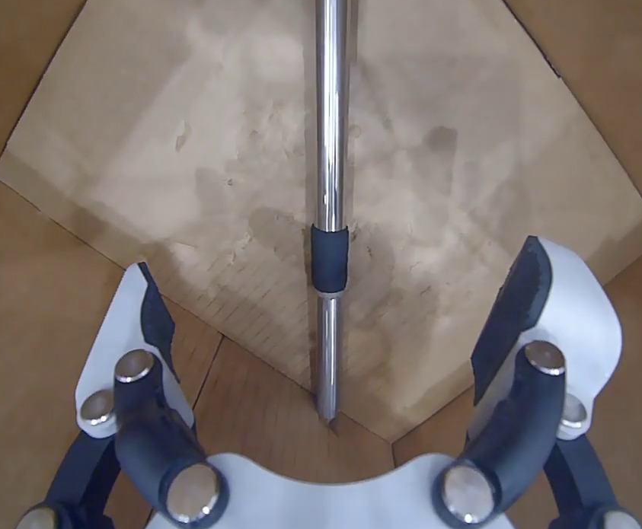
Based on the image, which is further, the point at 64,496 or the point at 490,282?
the point at 490,282

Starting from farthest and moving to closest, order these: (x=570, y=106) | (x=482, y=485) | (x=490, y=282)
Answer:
(x=490, y=282)
(x=570, y=106)
(x=482, y=485)

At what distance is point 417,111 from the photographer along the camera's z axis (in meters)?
0.165

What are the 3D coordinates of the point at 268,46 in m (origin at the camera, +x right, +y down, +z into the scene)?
(-0.024, -0.094, 0.154)

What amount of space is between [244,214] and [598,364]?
0.159 meters

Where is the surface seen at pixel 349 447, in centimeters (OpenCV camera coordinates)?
(1.7, 11.6, 23.8)

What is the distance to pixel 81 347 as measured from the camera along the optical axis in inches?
6.28

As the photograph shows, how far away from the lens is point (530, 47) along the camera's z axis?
15.1cm

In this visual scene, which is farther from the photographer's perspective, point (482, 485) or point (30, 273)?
point (30, 273)

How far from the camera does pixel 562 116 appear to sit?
0.541ft

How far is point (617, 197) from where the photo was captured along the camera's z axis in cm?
18.4

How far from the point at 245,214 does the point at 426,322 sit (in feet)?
0.400

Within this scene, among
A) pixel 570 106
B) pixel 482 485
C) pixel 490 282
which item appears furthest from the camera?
pixel 490 282

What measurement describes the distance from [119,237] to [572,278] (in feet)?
0.655

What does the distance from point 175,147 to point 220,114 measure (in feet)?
0.090

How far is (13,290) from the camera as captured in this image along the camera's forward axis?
0.504 ft

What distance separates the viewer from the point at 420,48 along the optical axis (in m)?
0.153

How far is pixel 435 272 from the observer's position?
205 millimetres

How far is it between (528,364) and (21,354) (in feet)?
0.545

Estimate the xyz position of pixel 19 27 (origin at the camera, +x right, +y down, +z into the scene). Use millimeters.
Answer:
(-111, -85, 127)

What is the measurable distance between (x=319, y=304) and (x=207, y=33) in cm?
14.0

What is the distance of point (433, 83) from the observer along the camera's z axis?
0.523 ft
